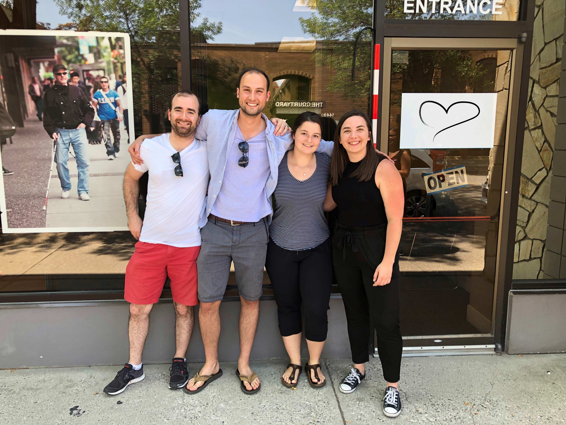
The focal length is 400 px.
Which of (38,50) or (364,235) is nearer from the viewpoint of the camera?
(364,235)

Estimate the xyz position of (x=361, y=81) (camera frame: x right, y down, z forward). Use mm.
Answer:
(606, -1012, 3109)

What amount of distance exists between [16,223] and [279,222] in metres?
2.15

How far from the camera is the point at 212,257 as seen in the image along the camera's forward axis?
8.91 ft

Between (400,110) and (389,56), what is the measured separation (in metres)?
0.41

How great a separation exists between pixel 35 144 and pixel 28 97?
0.35m

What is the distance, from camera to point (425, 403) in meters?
2.70

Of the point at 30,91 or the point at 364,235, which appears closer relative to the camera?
the point at 364,235

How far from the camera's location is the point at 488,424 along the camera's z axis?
2.50m

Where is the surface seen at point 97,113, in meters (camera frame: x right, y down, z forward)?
(-1.44, -0.76, 3.13)

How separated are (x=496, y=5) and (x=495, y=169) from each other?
49.0 inches

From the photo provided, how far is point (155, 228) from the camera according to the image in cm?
274

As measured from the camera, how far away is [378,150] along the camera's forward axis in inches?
122

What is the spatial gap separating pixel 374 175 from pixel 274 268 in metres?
0.92

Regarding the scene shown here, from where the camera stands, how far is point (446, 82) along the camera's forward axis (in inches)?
122

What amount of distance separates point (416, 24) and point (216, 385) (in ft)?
9.91

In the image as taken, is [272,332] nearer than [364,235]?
No

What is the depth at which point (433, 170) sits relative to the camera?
3.24 m

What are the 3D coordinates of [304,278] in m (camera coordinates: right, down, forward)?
(0.15, 0.45, 2.75)

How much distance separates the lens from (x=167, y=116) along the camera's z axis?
3.13m

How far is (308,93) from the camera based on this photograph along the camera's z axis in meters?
3.18
